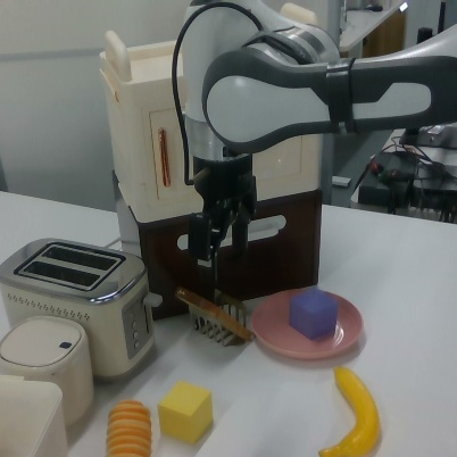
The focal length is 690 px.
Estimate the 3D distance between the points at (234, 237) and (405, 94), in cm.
40.7
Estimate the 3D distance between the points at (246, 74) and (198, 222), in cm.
23.6
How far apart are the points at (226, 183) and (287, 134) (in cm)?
18.2
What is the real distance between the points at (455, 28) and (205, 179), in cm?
33.6
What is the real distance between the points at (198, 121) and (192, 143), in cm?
3.4
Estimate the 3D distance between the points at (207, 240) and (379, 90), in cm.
30.9
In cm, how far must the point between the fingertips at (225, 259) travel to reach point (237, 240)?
4.4
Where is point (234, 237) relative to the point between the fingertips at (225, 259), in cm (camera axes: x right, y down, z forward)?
1.5, -3.3, 2.8
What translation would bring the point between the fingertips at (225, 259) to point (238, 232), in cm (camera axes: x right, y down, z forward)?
1.9, -3.9, 2.0
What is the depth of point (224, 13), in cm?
73.5
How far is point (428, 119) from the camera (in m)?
0.609
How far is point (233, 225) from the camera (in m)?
0.971
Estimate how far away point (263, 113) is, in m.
0.661
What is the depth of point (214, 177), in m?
0.847
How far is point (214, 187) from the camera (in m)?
0.853
